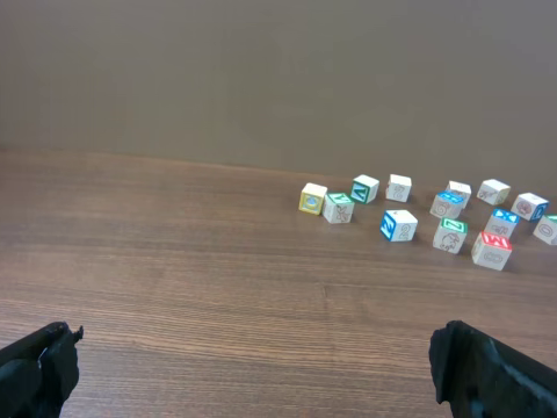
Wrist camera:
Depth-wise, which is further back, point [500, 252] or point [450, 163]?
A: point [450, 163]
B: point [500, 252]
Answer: A
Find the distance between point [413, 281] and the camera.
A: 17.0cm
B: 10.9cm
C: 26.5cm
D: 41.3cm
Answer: D
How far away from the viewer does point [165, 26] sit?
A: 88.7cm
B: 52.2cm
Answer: B
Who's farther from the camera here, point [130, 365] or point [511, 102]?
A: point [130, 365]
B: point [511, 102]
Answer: B
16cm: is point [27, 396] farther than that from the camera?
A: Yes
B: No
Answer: B
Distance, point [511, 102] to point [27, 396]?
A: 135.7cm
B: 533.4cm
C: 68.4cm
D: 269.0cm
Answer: C
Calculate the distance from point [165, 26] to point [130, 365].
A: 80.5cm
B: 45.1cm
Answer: B
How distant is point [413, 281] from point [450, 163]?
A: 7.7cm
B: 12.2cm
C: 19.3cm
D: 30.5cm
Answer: D
